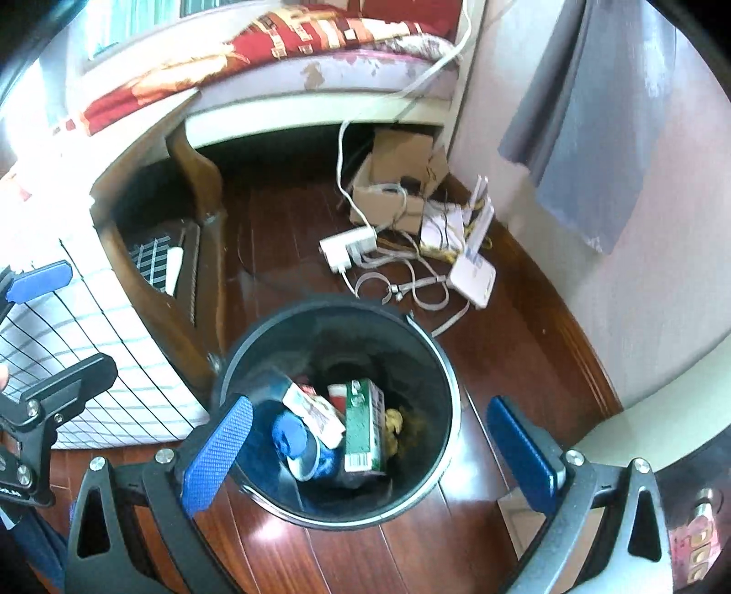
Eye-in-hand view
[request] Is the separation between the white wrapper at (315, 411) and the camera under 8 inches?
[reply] No
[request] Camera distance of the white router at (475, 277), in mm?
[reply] 644 millimeters
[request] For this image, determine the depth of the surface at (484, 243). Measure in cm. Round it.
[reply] 76 centimeters
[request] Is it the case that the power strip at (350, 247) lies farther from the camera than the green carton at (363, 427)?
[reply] Yes
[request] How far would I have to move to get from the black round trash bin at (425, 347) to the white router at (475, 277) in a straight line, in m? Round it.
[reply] 0.42 meters
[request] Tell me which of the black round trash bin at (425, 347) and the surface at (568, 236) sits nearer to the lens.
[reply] The black round trash bin at (425, 347)
